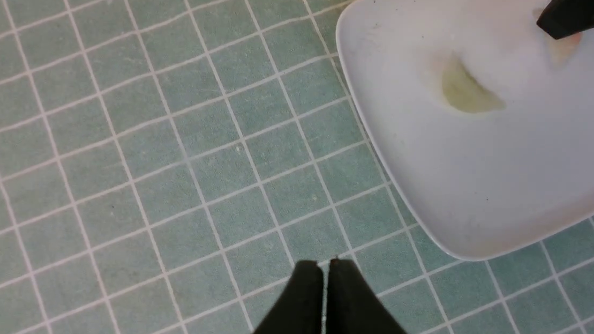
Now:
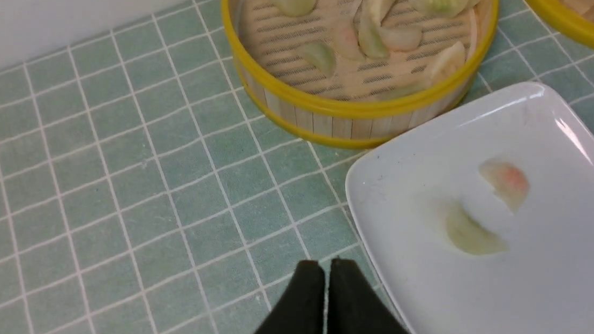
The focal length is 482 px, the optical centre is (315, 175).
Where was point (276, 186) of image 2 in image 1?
[258, 32]
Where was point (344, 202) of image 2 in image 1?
[334, 53]
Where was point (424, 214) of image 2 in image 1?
[419, 68]
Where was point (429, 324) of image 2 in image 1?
[414, 181]
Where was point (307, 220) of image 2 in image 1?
[292, 71]
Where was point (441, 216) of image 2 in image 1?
[437, 71]
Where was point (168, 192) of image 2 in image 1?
[138, 32]
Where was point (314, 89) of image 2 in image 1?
out of view
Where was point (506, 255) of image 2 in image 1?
[501, 115]
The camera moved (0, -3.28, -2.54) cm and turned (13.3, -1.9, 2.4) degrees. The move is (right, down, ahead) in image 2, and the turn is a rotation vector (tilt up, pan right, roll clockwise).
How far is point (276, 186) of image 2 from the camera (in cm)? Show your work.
In image 1: (258, 32)
Lens distortion: small
With the camera's turn undone = (258, 32) rotated by (-13.3, 1.9, -2.4) degrees = (273, 150)
Shift in y = 150 - 186 = -36 px
Pixels from centre = 150 - 175 = -25 px
Depth = (focal length · move down - pixels from centre · move ahead) / shift = (482 · (-3.28) - (-25) · (-2.54)) / (-36) = (-1580.96 - 63.5) / (-36) = -1644.46 / (-36) = 45.7 cm
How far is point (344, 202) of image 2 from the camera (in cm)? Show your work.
In image 1: (334, 53)
Lens distortion: small
With the camera's turn undone = (334, 53) rotated by (-13.3, 1.9, -2.4) degrees = (347, 166)
Shift in y = 166 - 202 = -36 px
Pixels from centre = 166 - 175 = -9 px
Depth = (focal length · move down - pixels from centre · move ahead) / shift = (482 · (-3.28) - (-9) · (-2.54)) / (-36) = (-1580.96 - 22.86) / (-36) = -1603.82 / (-36) = 44.6 cm
